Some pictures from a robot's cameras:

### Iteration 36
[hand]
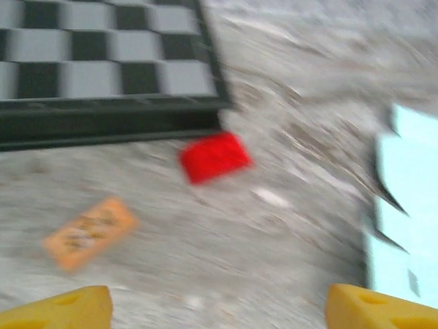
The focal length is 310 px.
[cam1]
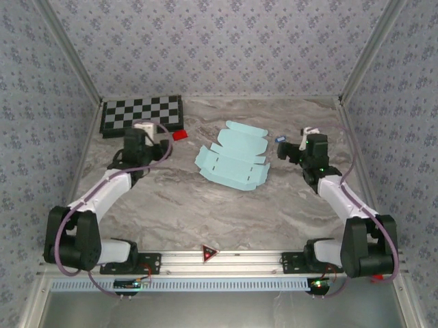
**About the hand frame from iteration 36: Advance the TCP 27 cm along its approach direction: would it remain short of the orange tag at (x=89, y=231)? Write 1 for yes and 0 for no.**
0


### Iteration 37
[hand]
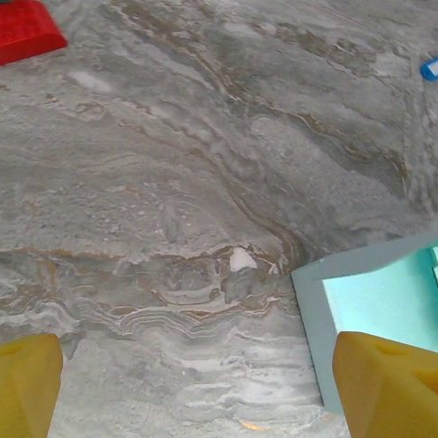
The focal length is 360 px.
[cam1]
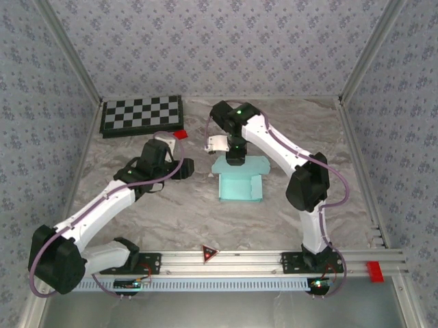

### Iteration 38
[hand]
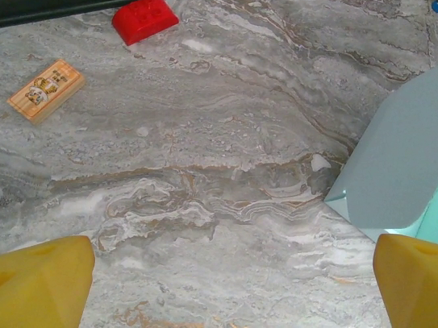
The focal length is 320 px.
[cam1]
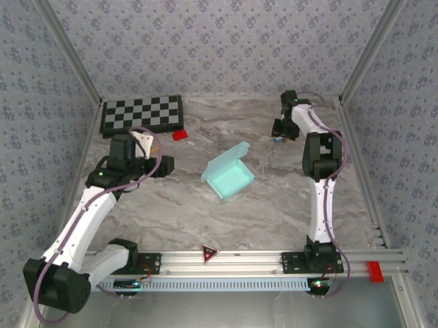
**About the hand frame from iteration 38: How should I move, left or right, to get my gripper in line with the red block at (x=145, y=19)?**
Left.

